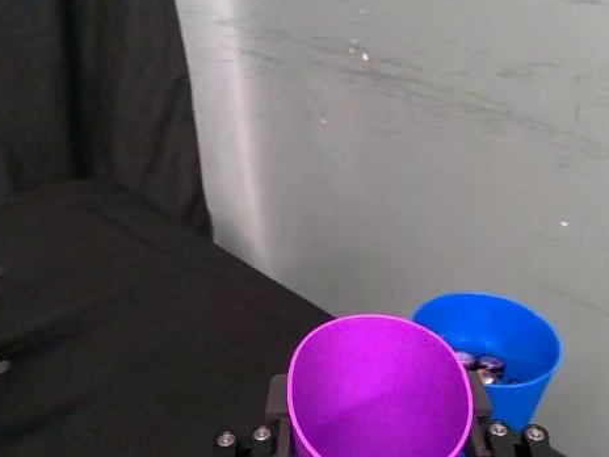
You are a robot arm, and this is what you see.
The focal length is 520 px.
- I'm trying to figure out if point (419, 281) or the purple cup @ (378, 402) is closer to the camera. Which? Use a full sentence.
- Between point (419, 281) and the purple cup @ (378, 402), the one more in the foreground is the purple cup @ (378, 402).
- Tell me the distance from the viewpoint to the blue cup @ (512, 349). Use a full sentence.
- The image puts the blue cup @ (512, 349) at a depth of 23.7 cm.
- For this image, is point (322, 117) less than 160 cm away from the camera? Answer yes or no.
- Yes.
